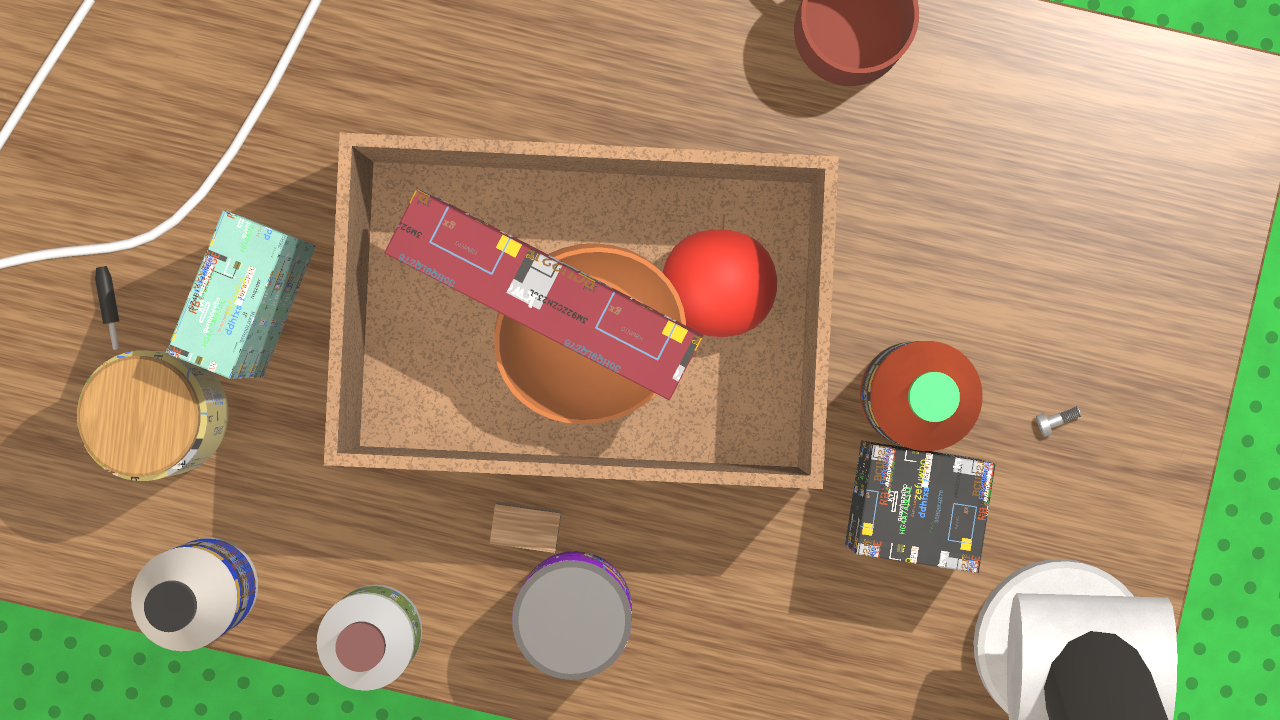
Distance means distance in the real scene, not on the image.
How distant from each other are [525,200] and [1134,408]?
1.372 feet

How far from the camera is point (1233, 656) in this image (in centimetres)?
304.2

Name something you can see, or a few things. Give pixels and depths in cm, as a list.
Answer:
- bolt (1056, 420): 221.0 cm
- can (573, 615): 211.1 cm

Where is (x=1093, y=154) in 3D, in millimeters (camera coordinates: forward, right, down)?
(2221, 295, -134)

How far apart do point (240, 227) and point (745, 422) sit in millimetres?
375

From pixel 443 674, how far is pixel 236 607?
17.5 centimetres

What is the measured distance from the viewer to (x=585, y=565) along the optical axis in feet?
6.934

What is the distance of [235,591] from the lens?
209.9cm

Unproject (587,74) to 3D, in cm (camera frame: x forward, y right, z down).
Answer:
(222.1, -3.4, -18.6)

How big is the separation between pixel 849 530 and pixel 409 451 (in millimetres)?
288

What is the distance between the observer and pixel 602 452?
7.278 ft

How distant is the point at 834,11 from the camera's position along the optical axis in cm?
221.7

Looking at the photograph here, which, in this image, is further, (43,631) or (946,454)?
(43,631)

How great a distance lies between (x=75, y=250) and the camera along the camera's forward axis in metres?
2.215

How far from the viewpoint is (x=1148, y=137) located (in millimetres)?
2221

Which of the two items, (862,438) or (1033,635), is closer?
(1033,635)

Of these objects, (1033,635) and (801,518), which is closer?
(1033,635)

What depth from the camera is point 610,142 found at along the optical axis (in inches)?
87.46
